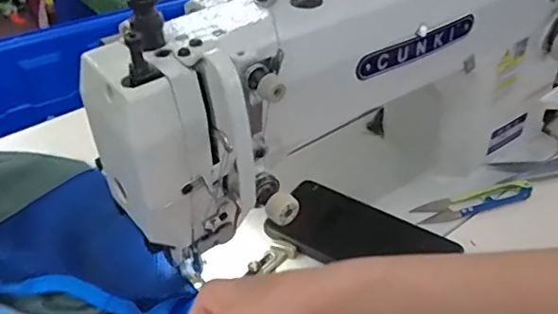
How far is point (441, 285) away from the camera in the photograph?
342 mm

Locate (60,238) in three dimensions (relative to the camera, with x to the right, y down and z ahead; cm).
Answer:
(-18.1, 6.8, 47.0)

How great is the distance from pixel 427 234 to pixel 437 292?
6.36 inches

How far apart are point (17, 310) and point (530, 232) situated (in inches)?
16.88

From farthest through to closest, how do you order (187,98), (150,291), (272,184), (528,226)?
(528,226) > (150,291) > (272,184) > (187,98)

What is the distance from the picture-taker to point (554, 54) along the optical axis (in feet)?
1.741

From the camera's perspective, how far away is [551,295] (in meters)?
0.334

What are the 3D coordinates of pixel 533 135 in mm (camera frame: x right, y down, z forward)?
(279, -23, 622)

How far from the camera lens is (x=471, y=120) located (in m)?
0.531

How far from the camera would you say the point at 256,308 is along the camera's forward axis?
1.133 ft

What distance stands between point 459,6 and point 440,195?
0.670ft

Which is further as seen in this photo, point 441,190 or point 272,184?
point 441,190

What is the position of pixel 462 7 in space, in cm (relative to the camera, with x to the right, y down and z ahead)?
(19.3, -15.8, 60.0)

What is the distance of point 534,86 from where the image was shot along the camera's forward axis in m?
0.578

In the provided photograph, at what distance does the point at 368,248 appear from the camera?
516 millimetres

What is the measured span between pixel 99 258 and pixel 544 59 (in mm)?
442

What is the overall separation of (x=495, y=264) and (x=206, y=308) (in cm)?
18.1

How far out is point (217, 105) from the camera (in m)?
0.327

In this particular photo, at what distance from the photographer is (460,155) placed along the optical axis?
1.814 feet

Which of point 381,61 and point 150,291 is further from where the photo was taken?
point 150,291

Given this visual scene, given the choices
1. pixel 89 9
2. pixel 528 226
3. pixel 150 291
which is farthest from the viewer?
pixel 89 9

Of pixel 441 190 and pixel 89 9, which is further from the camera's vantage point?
pixel 89 9

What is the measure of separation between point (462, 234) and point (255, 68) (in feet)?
0.902
